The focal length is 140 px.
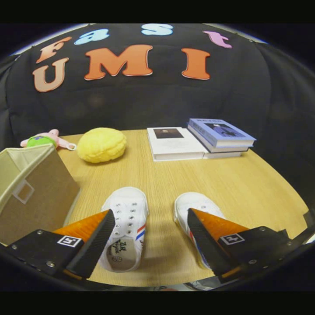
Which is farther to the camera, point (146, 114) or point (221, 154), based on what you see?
point (146, 114)

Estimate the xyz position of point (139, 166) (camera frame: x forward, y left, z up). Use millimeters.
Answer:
(419, 53, -29)

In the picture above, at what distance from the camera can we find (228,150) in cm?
44.3

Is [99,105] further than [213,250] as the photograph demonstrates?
Yes

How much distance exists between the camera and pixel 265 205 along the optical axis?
0.267m

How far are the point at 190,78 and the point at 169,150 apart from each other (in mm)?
549

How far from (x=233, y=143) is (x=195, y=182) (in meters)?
0.211

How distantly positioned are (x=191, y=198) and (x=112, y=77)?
2.457 ft

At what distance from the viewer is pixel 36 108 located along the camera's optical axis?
2.040 feet

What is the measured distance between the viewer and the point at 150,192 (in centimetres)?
32.3

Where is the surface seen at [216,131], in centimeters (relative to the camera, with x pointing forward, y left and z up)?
(47.6, -21.3, 10.8)

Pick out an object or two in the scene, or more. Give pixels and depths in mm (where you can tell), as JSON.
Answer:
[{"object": "pale wooden counter", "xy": [251, 183], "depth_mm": 350}, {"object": "beige fabric storage box", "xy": [20, 197]}, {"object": "yellow bun-shaped sponge", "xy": [101, 145], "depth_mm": 376}]

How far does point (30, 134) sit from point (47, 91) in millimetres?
408

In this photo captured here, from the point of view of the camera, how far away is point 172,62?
0.602 m

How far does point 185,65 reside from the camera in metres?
0.617

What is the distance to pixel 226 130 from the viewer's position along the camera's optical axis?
19.47 inches

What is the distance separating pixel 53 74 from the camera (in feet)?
1.697

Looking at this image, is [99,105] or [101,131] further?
[99,105]
